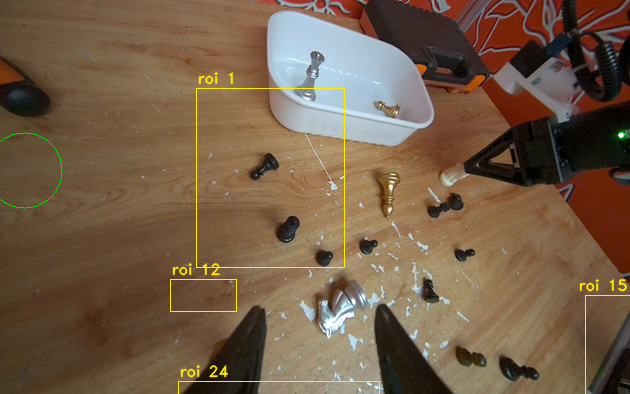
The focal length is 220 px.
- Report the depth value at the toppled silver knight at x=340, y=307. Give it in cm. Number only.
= 21.4
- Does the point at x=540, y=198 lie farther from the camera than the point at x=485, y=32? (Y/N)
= N.
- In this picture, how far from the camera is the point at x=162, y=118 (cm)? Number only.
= 24.8
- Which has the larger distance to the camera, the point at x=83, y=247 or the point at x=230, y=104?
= point at x=230, y=104
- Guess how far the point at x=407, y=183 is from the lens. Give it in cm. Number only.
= 34.0
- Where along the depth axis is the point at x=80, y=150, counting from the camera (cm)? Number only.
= 20.7
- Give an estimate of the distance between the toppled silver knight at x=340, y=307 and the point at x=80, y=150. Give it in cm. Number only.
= 28.4
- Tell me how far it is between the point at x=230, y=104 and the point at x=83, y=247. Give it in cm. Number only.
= 19.9
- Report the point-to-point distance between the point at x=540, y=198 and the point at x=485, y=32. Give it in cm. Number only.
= 46.5
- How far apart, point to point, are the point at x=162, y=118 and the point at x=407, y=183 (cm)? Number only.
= 33.3
